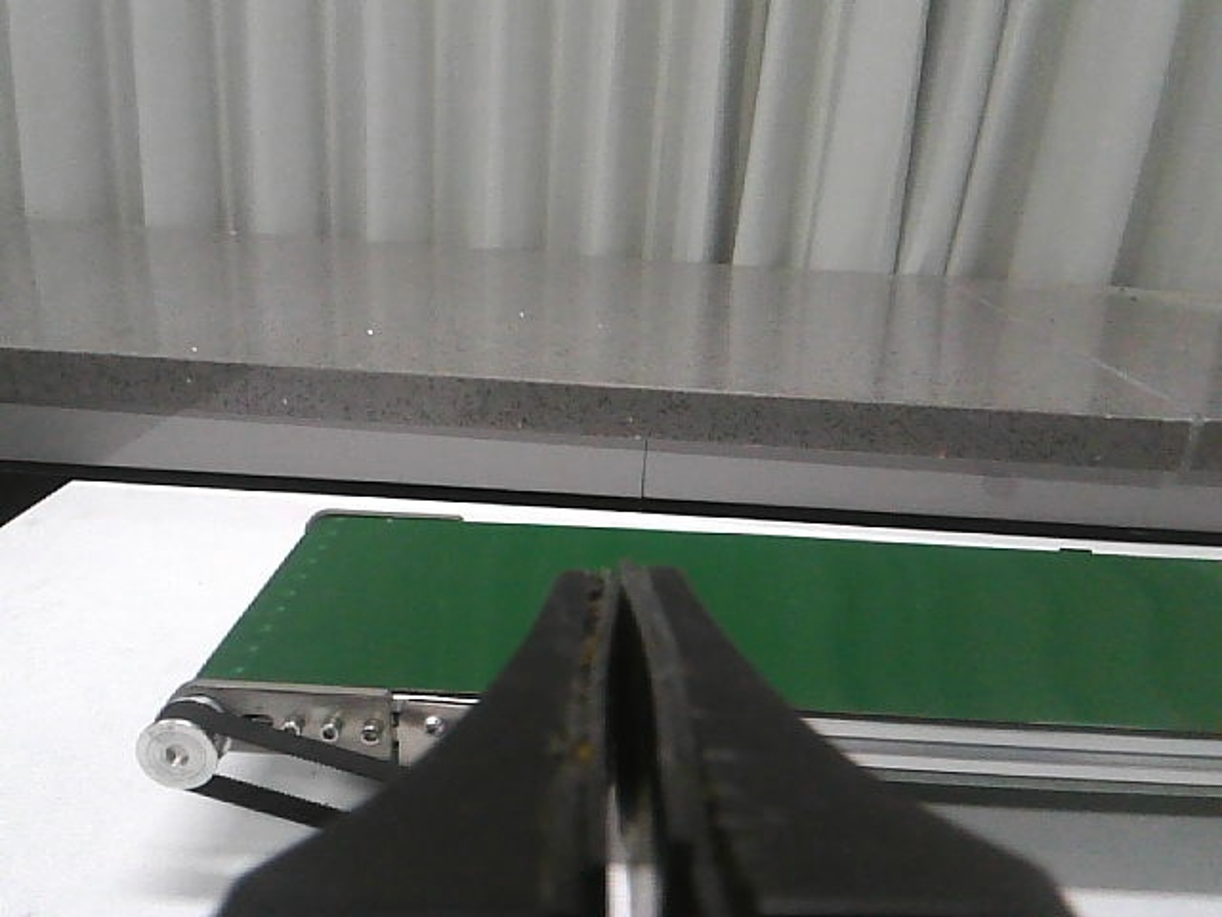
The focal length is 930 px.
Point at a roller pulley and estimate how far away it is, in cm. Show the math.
Pixel: (178, 749)
Endpoints: (139, 735), (214, 773)
Apparent size = sqrt((214 - 139)^2 + (773 - 735)^2) = 84 px
Physical size ≈ 2.8 cm
Distance from the camera = focal length * physical size / apparent size = 930 * 2.8 / 84 = 31.0 cm
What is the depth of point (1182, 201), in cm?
115.9
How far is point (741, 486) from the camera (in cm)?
67.4
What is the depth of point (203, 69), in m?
1.074
